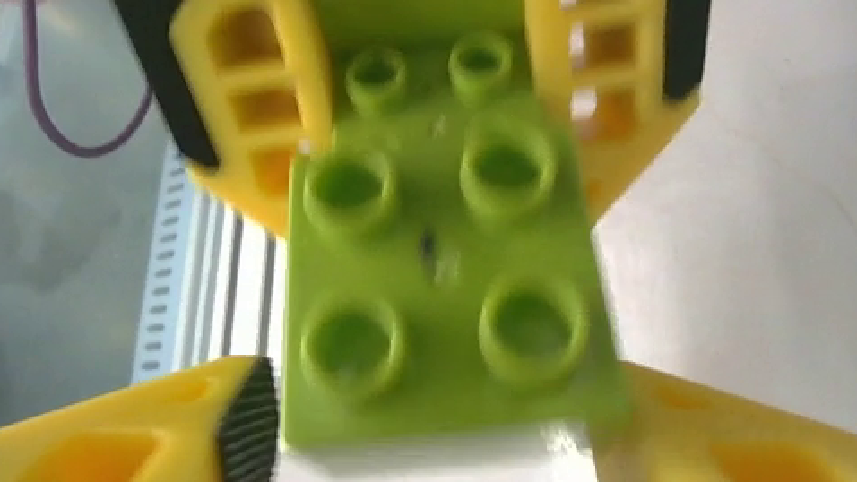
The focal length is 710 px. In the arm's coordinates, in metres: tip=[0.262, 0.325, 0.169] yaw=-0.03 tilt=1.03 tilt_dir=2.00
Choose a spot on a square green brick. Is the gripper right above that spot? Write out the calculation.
Square green brick: at (443, 284)
Going straight down, the gripper lands at: (431, 391)
Offset right in the image: about 0.013 m
Offset up in the image: about 0.010 m
Image right, in the arm's axes = (cos(yaw), sin(yaw)) = (cos(-0.03), sin(-0.03)) = (1.000, -0.030)
Image up, in the arm's axes = (-sin(yaw), cos(yaw)) = (0.030, 1.000)
Move = offset right * image right + offset up * image up = 0.013 * (1.000, -0.030) + 0.010 * (0.030, 1.000) = (0.013, 0.010) m
Goal = tip + move = (0.262, 0.325) + (0.013, 0.010) = (0.275, 0.335) m
Distance to move = sqrt(0.013^2 + 0.010^2) = 0.016 m
Lined up (within 0.02 m)? 0.016 < 0.02, so yes
